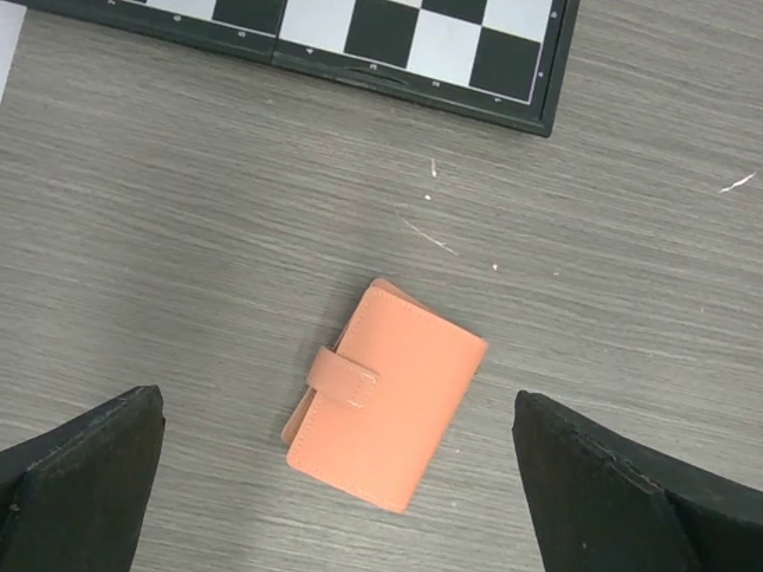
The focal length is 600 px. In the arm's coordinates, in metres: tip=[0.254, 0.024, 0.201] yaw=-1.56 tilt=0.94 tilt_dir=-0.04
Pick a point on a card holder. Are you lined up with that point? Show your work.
Card holder: pixel (389, 379)
Spot straight below the gripper: (316, 383)
Offset right in the image ≈ 0.038 m
Offset up in the image ≈ 0.002 m
Image right, in the arm's axes = (cos(yaw), sin(yaw)) = (cos(-1.56), sin(-1.56)) = (0.011, -1.000)
Image up, in the arm's axes = (-sin(yaw), cos(yaw)) = (1.000, 0.011)
Move = offset right * image right + offset up * image up = 0.038 * (0.011, -1.000) + 0.002 * (1.000, 0.011) = (0.002, -0.038) m
New position = tip + move = (0.254, 0.024) + (0.002, -0.038) = (0.256, -0.014) m
Length of the move = sqrt(0.002^2 + (-0.038)^2) = 0.038 m
Lined up (within 0.02 m)? 0.038 >= 0.02, so no
